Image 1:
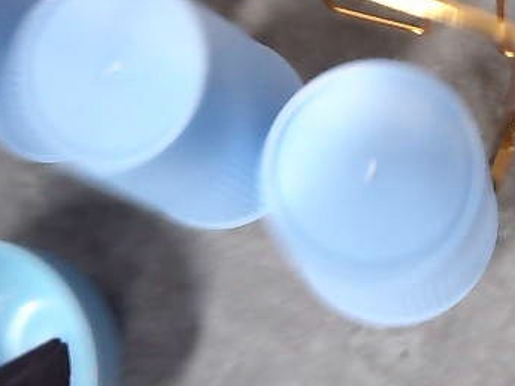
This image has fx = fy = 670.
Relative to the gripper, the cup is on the right.
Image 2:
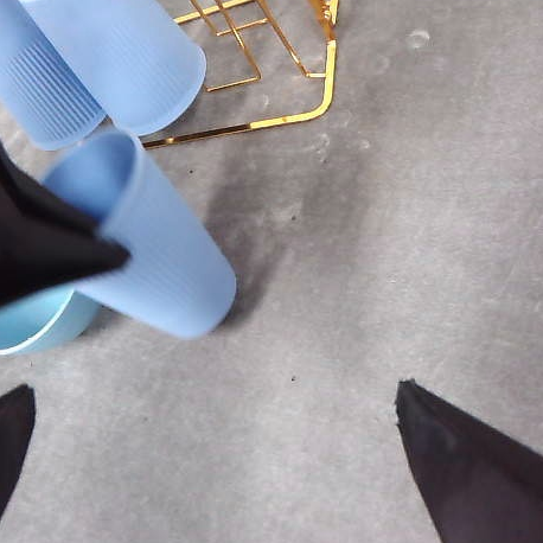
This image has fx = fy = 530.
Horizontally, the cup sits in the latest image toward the left.
